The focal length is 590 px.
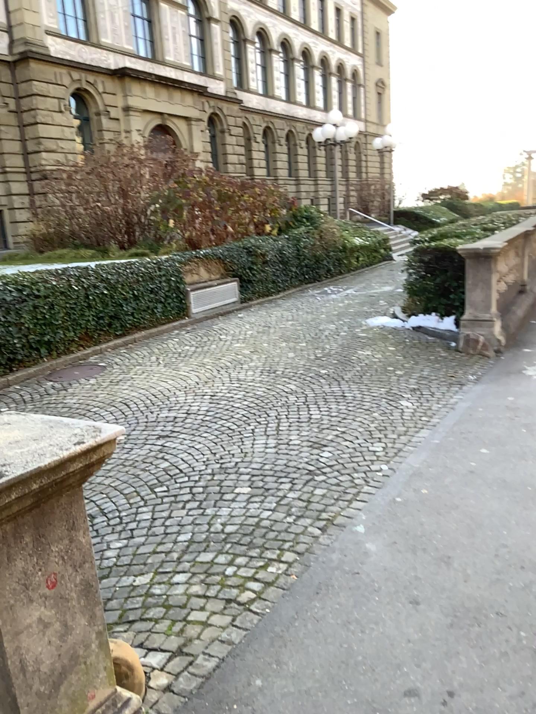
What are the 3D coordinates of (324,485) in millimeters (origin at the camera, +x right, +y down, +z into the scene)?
(373, 892, 3852)

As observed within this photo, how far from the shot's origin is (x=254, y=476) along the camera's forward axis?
13.5 feet

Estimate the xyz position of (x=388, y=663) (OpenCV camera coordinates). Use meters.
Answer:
(0.45, 1.18, 2.21)

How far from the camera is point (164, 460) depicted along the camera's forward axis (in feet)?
15.2

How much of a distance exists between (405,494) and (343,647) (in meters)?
1.45

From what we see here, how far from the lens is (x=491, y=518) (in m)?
3.24

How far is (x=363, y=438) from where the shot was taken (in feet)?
15.2

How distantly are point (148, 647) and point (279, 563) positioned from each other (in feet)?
2.63

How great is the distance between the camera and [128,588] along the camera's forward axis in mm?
2820

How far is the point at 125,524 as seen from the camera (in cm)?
359

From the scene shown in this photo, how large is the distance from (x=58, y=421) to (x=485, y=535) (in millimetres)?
2347

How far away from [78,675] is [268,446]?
301 cm

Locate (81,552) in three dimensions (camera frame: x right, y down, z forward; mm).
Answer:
(-533, 583, 1689)

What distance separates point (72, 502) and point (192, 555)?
1.57 m

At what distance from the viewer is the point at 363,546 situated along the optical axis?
3.03 meters

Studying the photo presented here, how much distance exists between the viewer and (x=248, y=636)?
7.86 ft

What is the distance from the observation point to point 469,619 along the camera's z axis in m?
2.44
